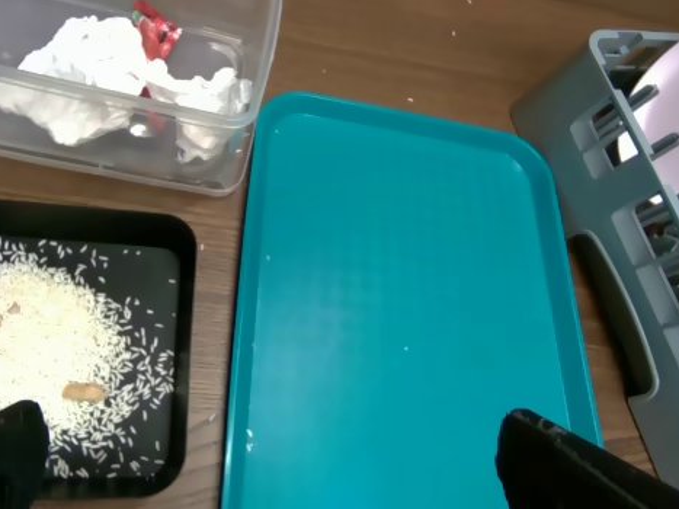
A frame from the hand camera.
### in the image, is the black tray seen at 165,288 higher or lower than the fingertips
The black tray seen at 165,288 is higher in the image.

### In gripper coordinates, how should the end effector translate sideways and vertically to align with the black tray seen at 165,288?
It's 83 millimetres left and 105 millimetres down in the gripper's frame.

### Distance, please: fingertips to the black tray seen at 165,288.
Close to 277 millimetres.

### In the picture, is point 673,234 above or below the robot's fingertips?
Point 673,234 appears above the robot's fingertips in the picture.

